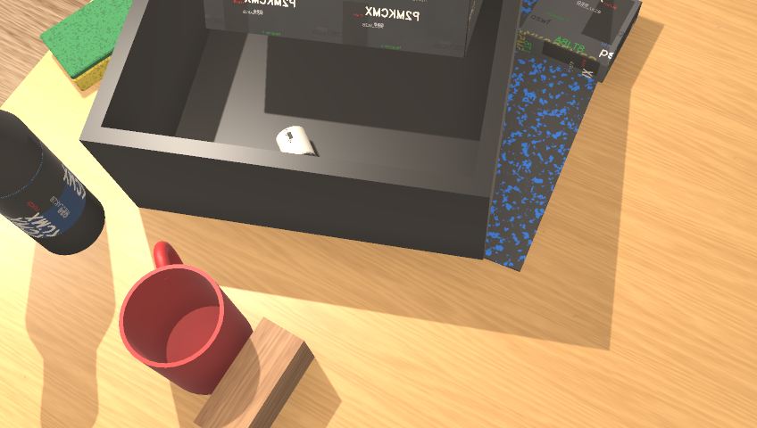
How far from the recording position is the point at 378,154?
682mm

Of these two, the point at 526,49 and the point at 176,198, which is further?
the point at 526,49

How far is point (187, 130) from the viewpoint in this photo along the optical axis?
0.708m

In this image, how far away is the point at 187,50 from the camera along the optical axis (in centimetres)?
70.5

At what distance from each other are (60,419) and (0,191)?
0.611 feet

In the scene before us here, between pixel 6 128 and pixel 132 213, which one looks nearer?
pixel 6 128

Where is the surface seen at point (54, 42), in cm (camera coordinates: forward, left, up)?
(73.0, 30.1, 15.9)

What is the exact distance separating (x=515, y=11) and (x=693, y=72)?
0.204 metres

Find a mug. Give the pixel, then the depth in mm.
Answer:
(182,324), 633 mm

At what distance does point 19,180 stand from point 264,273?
0.198 m

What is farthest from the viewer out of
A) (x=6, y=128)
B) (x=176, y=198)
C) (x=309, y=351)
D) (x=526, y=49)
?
(x=526, y=49)

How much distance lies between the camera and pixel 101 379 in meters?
0.624

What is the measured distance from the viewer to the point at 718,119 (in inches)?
26.44

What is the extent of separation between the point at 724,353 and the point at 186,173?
16.80 inches

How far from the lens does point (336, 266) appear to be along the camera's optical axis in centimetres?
64.6

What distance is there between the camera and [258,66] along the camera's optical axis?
72.9 cm

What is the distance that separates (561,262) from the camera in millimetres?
632

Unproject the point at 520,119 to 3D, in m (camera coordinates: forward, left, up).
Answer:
(0.685, -0.124, 0.083)
